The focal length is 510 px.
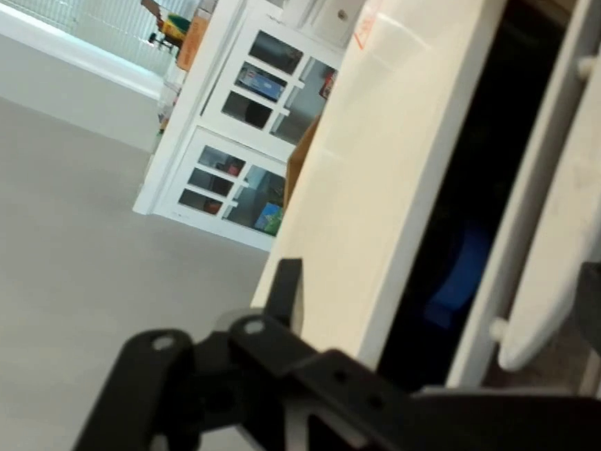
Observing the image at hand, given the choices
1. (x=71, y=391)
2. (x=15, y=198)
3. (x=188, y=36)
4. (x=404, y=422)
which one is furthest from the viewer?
(x=15, y=198)

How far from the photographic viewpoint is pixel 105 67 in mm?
2394

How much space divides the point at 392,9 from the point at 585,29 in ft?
0.706

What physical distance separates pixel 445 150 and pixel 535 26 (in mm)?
129

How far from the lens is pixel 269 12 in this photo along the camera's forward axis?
5.989 ft

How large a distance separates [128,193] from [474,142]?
2238 mm

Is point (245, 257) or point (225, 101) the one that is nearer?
point (225, 101)

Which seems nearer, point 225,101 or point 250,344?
point 250,344

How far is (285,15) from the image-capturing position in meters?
1.827

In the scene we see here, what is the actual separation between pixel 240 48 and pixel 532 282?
73.23 inches

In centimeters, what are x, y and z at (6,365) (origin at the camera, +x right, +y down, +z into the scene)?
(-91.2, 43.7, 166.5)

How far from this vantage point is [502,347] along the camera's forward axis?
19.0 cm

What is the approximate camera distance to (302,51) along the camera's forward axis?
193.5 cm

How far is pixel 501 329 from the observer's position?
7.61 inches

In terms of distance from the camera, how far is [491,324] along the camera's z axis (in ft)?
0.644

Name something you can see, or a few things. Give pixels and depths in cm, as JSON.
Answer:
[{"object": "curved white door handle", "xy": [575, 199], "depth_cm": 18.1}]

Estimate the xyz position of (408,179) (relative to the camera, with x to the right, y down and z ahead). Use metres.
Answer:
(0.060, -0.026, 0.276)

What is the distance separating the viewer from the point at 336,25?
184.2 cm
